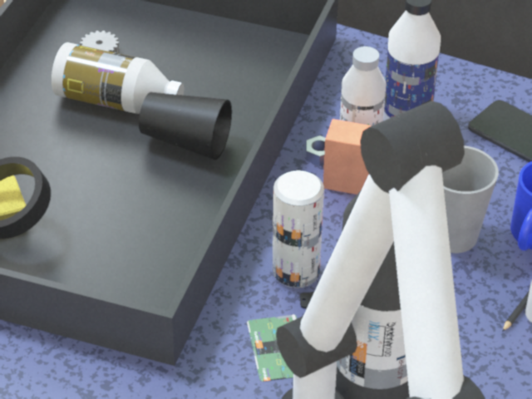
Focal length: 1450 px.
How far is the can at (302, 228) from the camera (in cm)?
157.1
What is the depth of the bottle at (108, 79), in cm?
181.5
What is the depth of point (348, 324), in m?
1.313
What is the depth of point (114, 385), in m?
1.499
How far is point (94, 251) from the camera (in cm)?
163.5
